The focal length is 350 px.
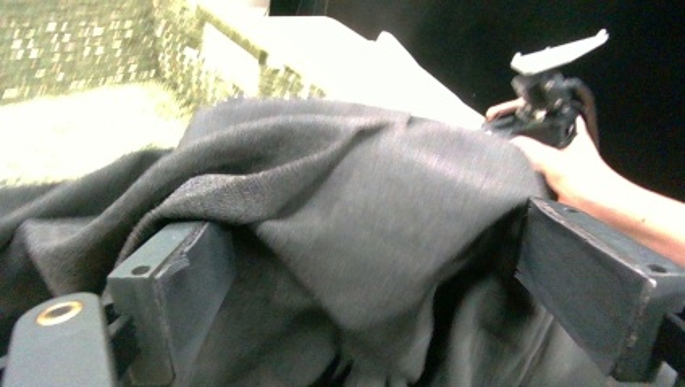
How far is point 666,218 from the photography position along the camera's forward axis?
1.033 feet

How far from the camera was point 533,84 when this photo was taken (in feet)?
1.106

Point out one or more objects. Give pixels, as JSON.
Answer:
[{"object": "cloth", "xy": [362, 178]}]

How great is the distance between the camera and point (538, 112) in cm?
34.7

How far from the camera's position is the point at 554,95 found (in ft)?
1.097

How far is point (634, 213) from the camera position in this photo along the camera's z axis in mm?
322
